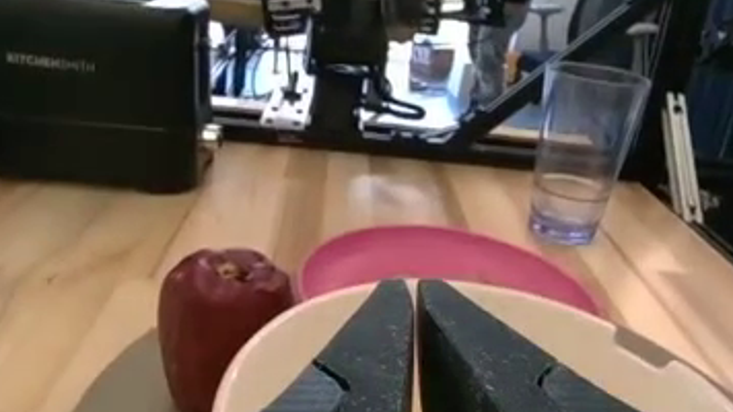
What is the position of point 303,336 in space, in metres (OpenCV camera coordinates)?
(-0.024, 0.050, 0.256)

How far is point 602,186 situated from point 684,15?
0.907 ft

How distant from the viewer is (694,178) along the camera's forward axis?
2.401ft

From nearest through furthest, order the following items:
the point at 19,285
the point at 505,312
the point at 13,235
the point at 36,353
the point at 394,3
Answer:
the point at 505,312, the point at 36,353, the point at 19,285, the point at 13,235, the point at 394,3

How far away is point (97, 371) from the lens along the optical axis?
357 mm

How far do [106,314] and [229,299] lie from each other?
0.481ft

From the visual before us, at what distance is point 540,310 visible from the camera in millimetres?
294

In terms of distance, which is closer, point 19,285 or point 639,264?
point 19,285

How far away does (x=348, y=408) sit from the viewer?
0.211 feet

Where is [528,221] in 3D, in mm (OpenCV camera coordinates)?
(153, 14, 637)

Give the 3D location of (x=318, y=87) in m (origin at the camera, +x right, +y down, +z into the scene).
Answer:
(-0.055, -0.133, 0.745)

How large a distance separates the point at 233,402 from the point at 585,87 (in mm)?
452

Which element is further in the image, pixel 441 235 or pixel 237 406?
pixel 441 235

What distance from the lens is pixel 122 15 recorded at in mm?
534

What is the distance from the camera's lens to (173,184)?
0.591 metres

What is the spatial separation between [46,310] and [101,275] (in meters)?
0.053

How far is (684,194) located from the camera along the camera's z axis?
72.5 centimetres

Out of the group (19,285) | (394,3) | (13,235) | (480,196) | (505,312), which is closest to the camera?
(505,312)

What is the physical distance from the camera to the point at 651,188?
798mm

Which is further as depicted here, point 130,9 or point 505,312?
point 130,9

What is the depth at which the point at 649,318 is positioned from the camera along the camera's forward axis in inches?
19.55

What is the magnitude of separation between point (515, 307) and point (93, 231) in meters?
0.349

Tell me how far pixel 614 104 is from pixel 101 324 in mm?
434
